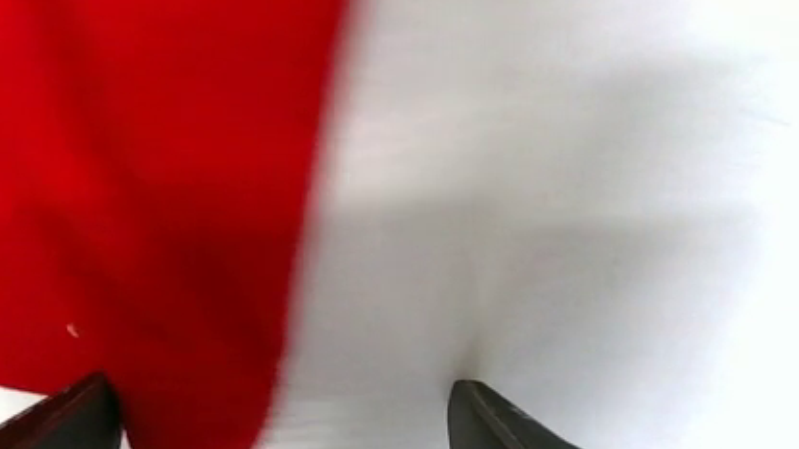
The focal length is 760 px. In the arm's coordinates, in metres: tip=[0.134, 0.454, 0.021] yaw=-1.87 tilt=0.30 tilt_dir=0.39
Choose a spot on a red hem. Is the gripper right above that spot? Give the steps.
Red hem: at (185, 423)
Going straight down, the gripper lands at: (293, 385)
Error right in the image ≈ -0.023 m
Error up in the image ≈ -0.012 m
Image right, in the arm's axes = (cos(yaw), sin(yaw)) = (cos(-1.87), sin(-1.87)) = (-0.295, -0.956)
Image up, in the arm's axes = (-sin(yaw), cos(yaw)) = (0.956, -0.295)
Move = error right × image right + error up × image up = -0.023 × (-0.295, -0.956) + (-0.012) × (0.956, -0.295) = (-0.005, 0.026) m
New position = tip + move = (0.134, 0.454) + (-0.005, 0.026) = (0.129, 0.480) m
Distance to move = √((-0.005)² + 0.026²) = 0.026 m
Lined up (within 0.02 m)? 0.026 ≥ 0.02, so no
